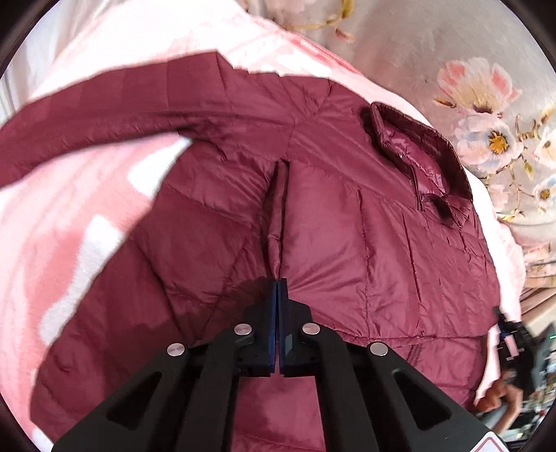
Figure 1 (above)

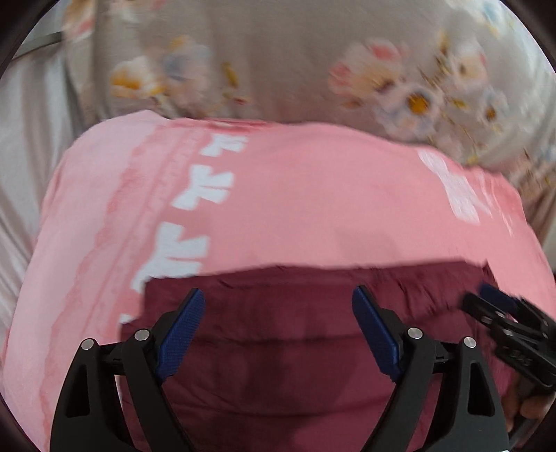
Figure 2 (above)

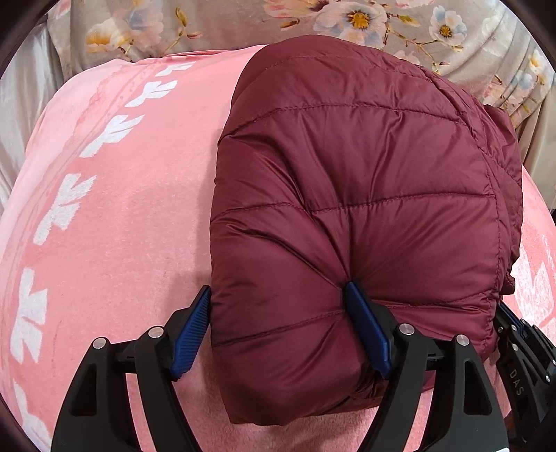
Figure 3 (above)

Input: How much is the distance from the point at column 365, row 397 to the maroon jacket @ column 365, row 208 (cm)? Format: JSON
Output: {"answer_cm": 9.5}
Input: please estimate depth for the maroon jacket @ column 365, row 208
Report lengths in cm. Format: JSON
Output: {"answer_cm": 10.3}
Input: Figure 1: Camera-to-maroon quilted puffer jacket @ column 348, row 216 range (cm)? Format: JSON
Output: {"answer_cm": 16.3}
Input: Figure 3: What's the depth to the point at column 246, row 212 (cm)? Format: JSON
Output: {"answer_cm": 10.3}
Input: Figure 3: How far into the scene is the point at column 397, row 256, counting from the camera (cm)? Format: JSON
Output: {"answer_cm": 9.9}
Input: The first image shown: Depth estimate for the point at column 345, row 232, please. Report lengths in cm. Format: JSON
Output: {"answer_cm": 15.4}
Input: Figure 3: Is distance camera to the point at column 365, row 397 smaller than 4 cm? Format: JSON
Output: {"answer": false}
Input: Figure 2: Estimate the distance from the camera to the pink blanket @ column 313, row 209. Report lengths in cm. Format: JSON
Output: {"answer_cm": 34.1}
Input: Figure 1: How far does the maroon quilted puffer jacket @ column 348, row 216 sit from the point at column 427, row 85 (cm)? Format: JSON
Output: {"answer_cm": 41.6}
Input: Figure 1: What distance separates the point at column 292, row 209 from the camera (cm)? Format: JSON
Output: {"answer_cm": 14.5}
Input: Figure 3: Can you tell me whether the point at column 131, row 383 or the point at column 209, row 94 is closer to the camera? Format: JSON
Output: {"answer": "point at column 131, row 383"}
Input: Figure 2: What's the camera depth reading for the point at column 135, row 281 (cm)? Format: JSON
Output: {"answer_cm": 22.6}
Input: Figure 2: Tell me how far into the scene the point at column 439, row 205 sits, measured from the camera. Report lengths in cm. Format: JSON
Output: {"answer_cm": 36.4}
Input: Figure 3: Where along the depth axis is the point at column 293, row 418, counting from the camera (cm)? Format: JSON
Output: {"answer_cm": 6.6}
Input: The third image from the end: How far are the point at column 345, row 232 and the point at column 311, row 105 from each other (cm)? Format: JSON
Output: {"answer_cm": 17.4}
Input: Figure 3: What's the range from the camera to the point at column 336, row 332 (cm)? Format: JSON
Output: {"answer_cm": 8.7}
